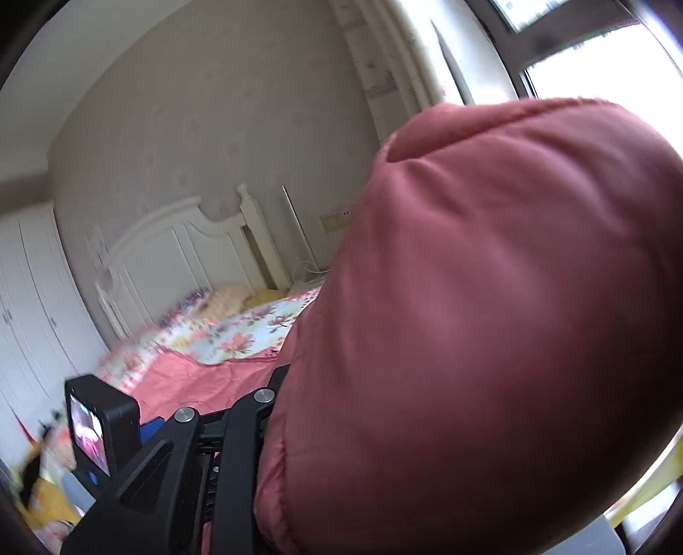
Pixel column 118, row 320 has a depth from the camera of 148.8cm.
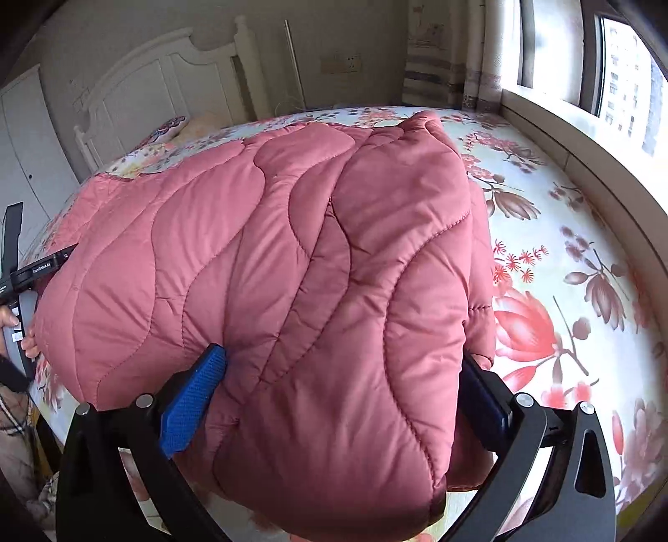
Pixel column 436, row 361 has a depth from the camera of 7.3cm.
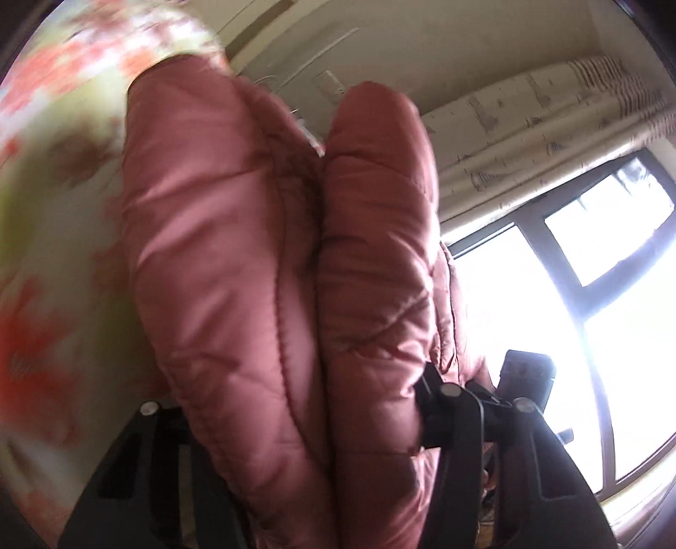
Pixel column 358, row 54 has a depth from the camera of 81.1cm.
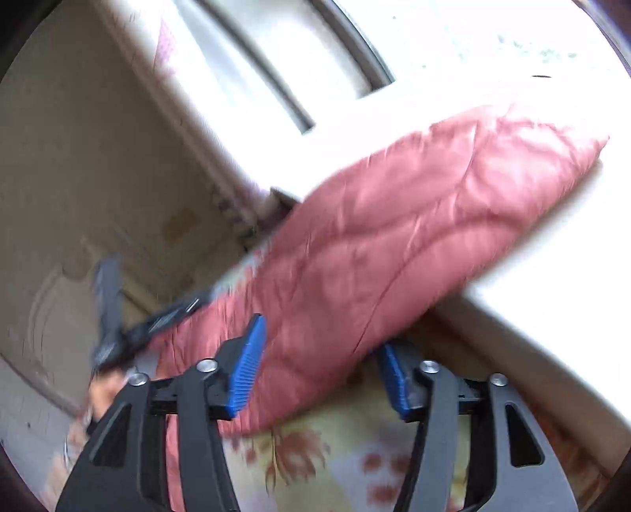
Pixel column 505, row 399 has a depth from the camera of 5.2cm.
